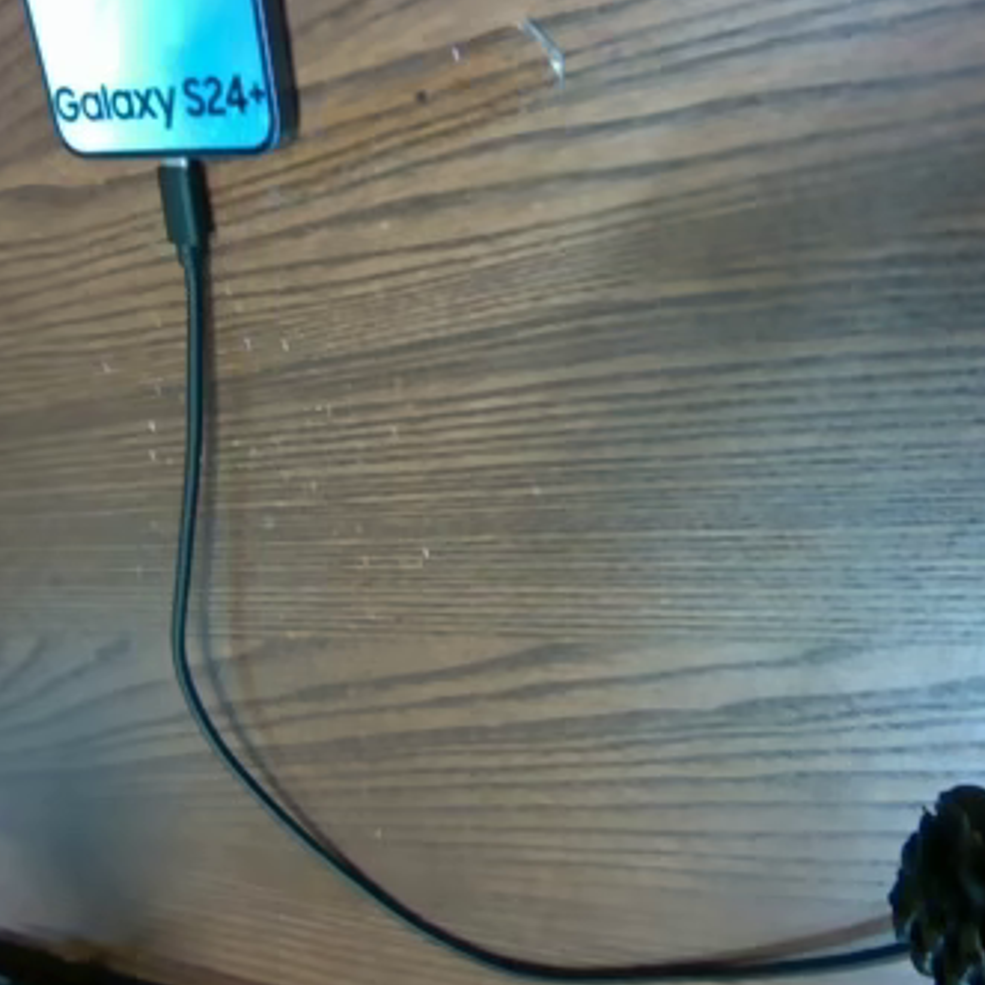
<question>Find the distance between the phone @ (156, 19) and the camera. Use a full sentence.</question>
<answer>In this image, the depth of the phone @ (156, 19) is roughly 23.0 centimetres.</answer>
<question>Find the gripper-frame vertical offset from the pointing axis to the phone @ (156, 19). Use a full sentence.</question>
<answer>Measured in the wrist cam image, the phone @ (156, 19)'s vertical distance from the end effector's aim line is 7.6 centimetres up.</answer>
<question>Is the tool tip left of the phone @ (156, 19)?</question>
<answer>No.</answer>
